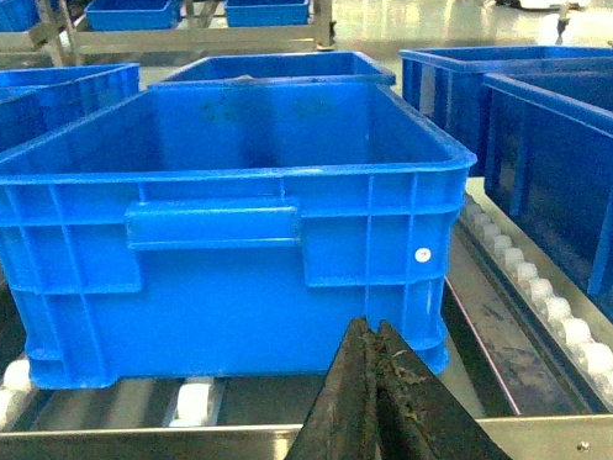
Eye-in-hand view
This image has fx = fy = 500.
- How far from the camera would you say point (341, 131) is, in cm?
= 69.5
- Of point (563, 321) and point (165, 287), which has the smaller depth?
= point (165, 287)
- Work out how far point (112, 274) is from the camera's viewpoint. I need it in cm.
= 31.7
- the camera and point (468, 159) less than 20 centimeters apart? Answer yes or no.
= no
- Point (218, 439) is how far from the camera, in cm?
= 29.5
